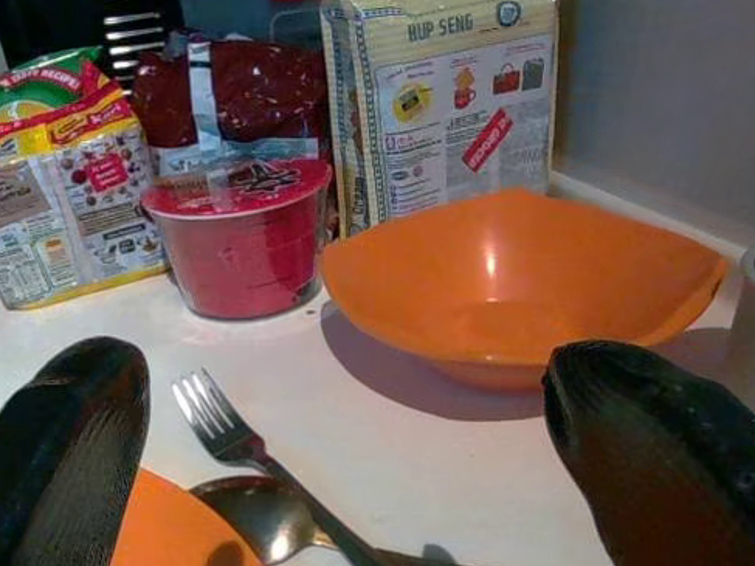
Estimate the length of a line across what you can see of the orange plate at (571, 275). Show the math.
Actual size ≈ 18.2 cm
Opposite edges: (360, 328), (700, 243)
Apparent size = √((700 − 360)² + (328 − 243)²) = 350 px
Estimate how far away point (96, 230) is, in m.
0.478
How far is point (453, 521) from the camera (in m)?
0.262
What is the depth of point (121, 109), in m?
0.464
